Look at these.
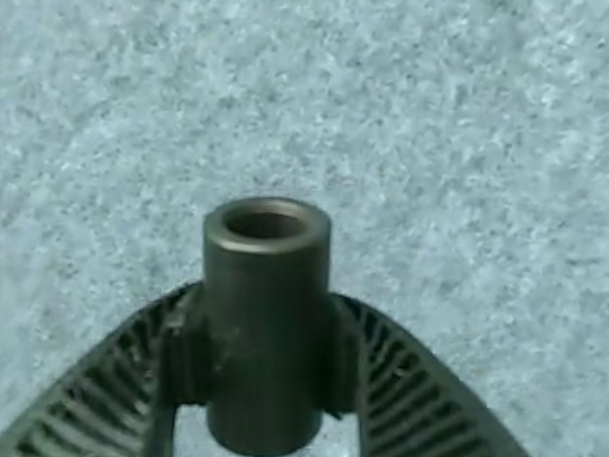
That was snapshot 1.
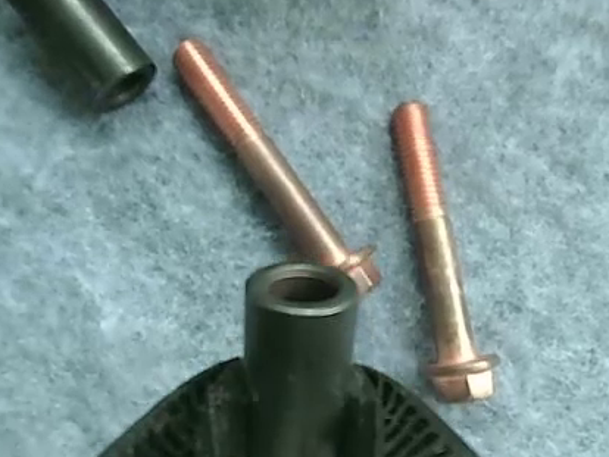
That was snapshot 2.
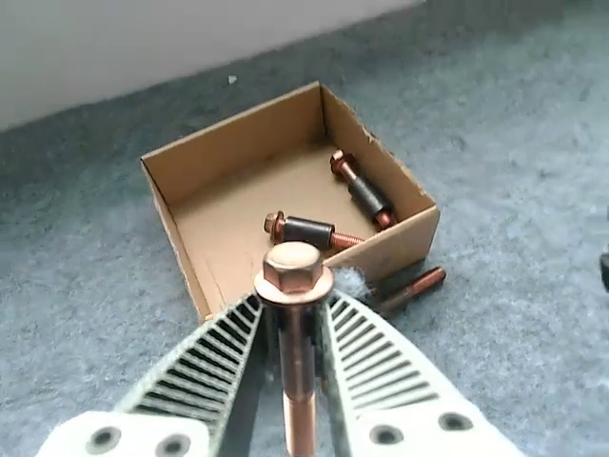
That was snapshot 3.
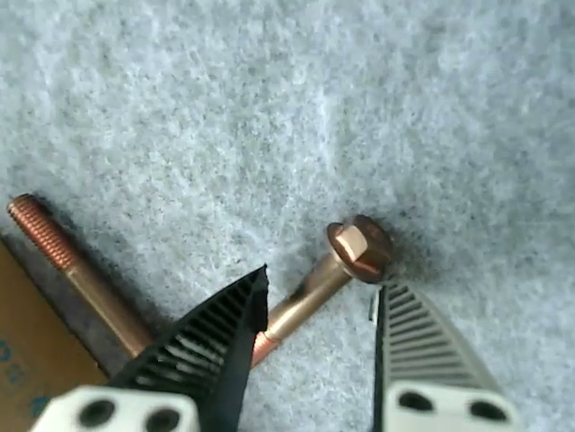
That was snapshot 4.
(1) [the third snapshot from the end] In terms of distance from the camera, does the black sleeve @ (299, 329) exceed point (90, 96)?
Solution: no
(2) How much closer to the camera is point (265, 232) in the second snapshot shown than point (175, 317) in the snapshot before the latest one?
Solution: 121 millimetres
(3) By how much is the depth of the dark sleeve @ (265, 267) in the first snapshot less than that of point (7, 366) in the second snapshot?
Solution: 60 millimetres
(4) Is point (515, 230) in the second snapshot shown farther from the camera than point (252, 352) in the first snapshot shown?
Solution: yes
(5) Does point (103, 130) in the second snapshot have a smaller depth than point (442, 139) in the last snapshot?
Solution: no
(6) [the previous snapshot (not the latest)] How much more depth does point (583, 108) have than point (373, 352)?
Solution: around 261 millimetres
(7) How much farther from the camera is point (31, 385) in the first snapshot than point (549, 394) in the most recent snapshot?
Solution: 69 millimetres
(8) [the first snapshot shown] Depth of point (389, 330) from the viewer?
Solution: around 116 millimetres
